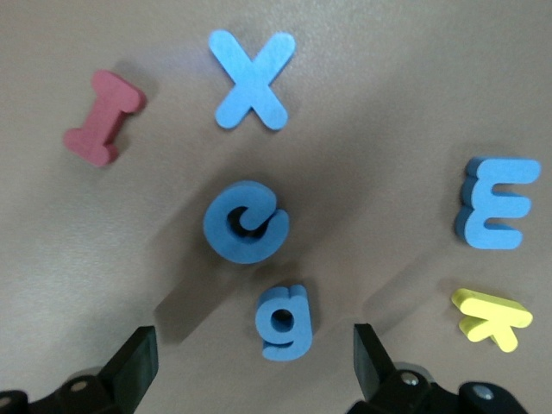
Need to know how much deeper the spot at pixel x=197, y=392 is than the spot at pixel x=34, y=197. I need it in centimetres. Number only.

3.0

